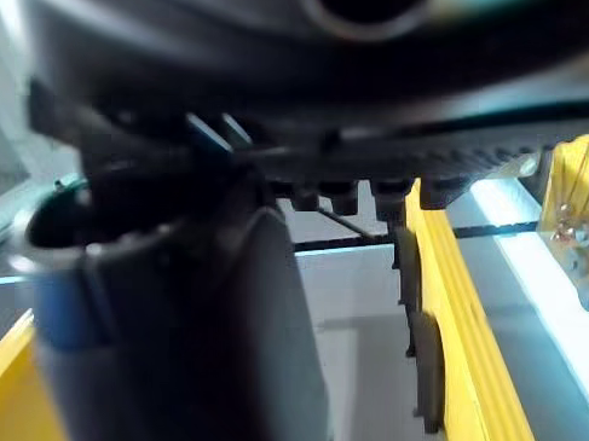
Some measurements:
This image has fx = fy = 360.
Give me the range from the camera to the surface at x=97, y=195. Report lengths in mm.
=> 55
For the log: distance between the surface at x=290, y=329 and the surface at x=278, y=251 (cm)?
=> 1.4
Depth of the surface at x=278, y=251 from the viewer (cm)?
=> 6.3
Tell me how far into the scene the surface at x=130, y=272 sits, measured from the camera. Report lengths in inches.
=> 1.8
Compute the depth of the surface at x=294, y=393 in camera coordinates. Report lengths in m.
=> 0.064
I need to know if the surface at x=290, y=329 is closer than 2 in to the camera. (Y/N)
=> N
